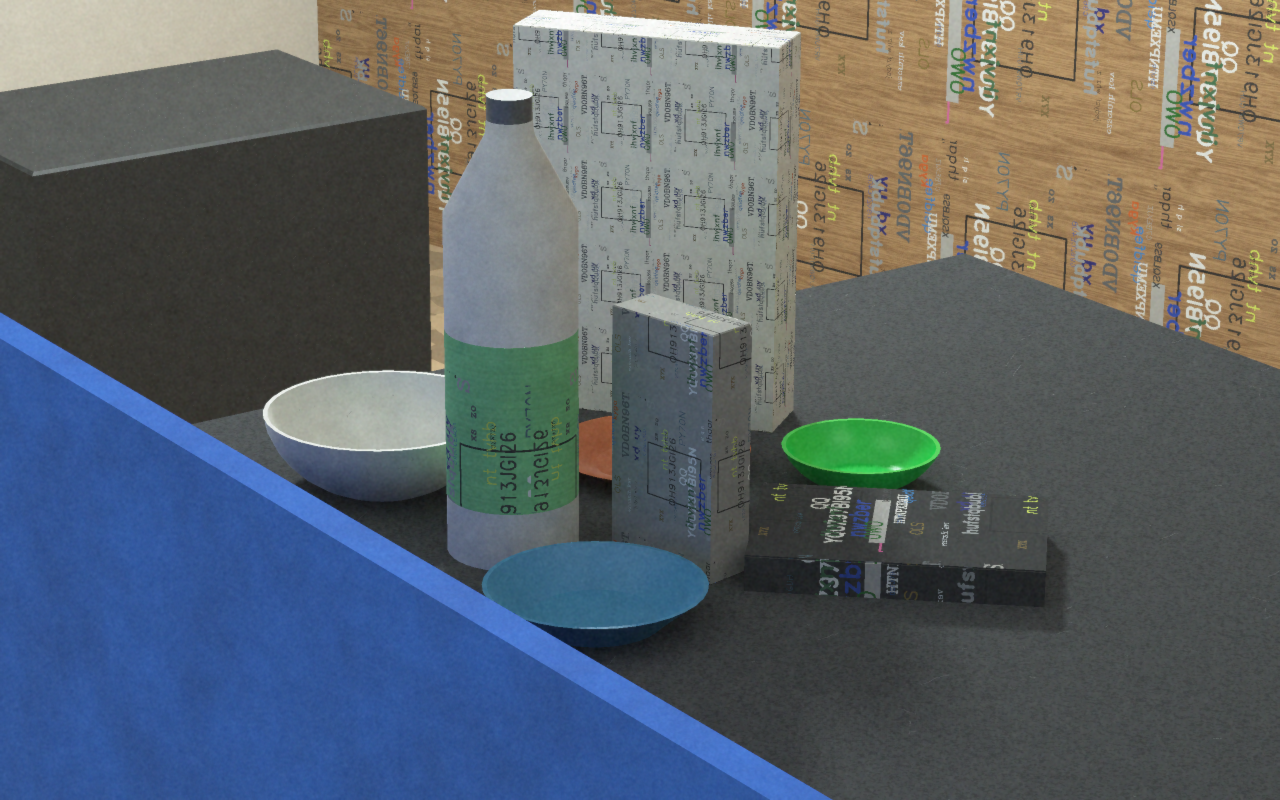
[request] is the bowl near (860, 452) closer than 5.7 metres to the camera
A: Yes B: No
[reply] A
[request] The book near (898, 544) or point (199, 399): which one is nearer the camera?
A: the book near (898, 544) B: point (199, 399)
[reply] A
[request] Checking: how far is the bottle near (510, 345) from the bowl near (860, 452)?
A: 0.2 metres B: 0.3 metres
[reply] B
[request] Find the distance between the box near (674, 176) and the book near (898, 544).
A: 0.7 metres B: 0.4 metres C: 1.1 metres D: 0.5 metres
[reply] B
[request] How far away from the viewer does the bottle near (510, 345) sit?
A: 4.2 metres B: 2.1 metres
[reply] B
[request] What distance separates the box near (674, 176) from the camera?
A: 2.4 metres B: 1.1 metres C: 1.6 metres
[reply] A
